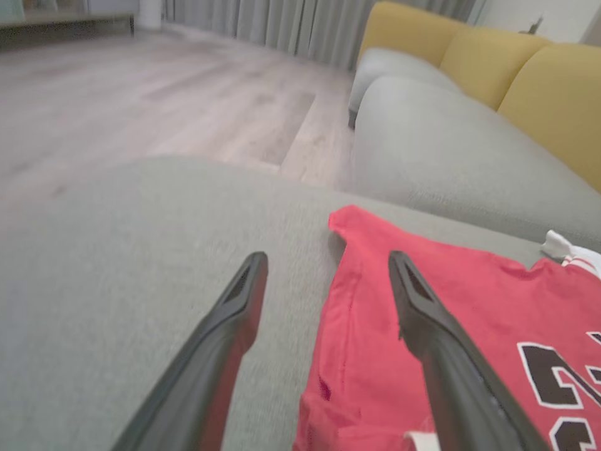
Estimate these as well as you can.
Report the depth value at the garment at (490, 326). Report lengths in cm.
About 20.8 centimeters.
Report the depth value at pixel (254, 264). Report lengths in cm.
About 9.6 centimeters.
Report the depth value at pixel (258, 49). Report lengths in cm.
About 305.9 centimeters.
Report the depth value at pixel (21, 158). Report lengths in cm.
About 93.0 centimeters.
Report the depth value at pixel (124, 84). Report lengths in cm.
About 155.8 centimeters.
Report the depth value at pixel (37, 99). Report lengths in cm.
About 125.3 centimeters.
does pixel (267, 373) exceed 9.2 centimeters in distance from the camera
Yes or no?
Yes.
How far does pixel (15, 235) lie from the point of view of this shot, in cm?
About 23.6 centimeters.
